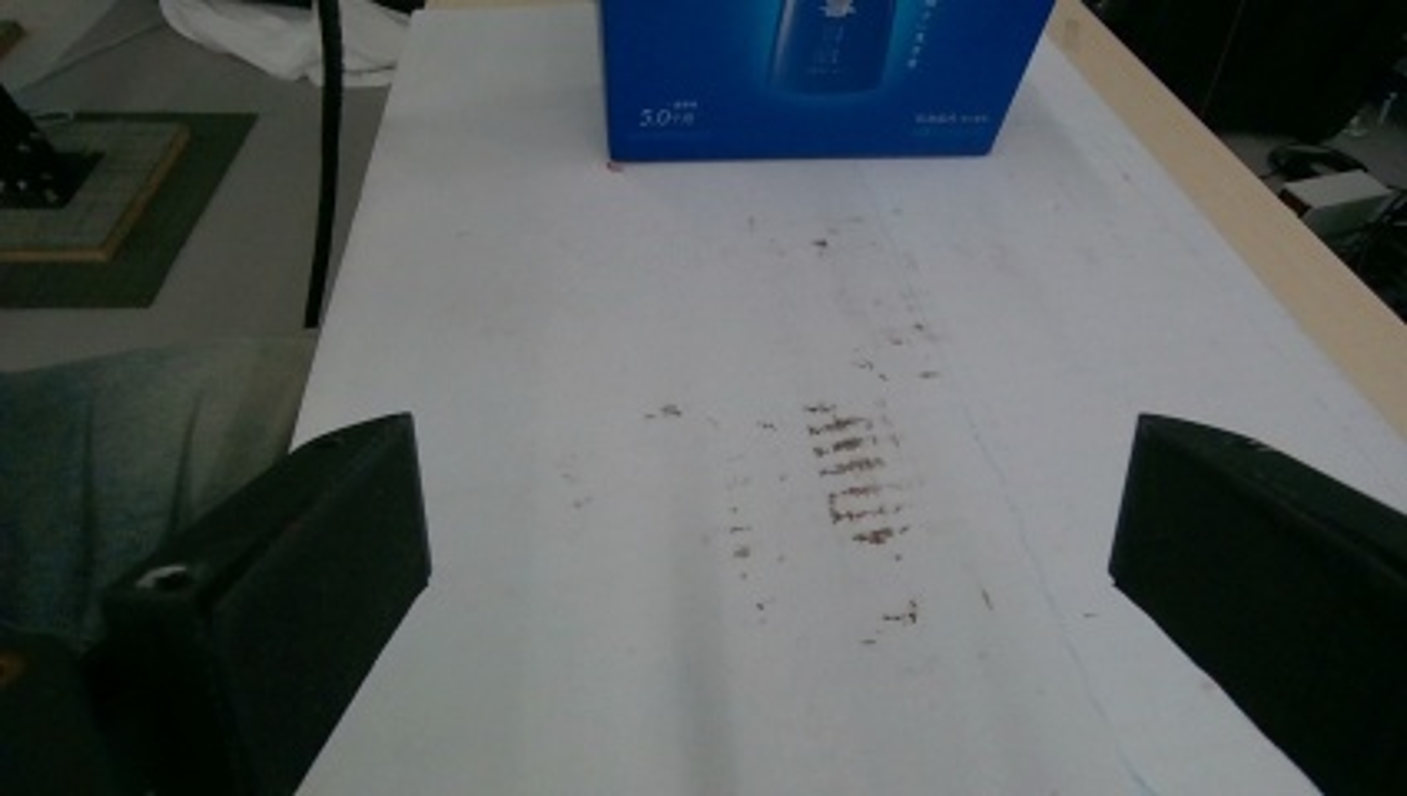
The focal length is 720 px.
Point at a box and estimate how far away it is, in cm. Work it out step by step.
Pixel: (744, 77)
Edges: (605, 81), (1017, 81)
Size in pixels = 1017 - 605 = 412 px
Physical size: about 24.1 cm
Depth = focal length * physical size / size in pixels = 720 * 24.1 / 412 = 42.1 cm
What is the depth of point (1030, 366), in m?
0.353
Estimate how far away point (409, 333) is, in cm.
34.6
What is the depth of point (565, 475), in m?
0.301
